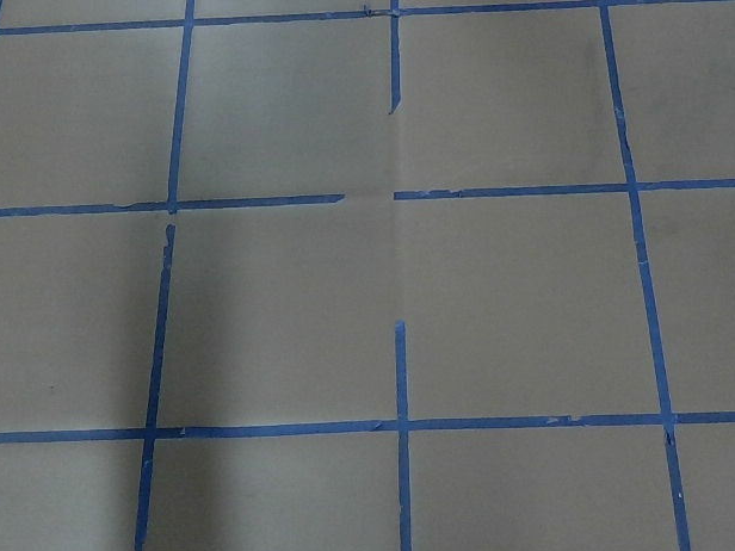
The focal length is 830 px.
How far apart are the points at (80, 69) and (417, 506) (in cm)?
62.0
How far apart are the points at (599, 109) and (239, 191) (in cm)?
40.2
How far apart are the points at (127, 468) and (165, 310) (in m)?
0.154
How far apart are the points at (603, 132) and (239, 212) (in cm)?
40.1
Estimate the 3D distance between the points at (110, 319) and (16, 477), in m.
0.169
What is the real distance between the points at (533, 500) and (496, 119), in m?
0.395
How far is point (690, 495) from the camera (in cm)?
74.6
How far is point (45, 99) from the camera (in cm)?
95.8
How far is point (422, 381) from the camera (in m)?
0.802
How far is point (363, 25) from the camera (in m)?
0.981
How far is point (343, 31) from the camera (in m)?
0.981
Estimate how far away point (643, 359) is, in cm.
80.0
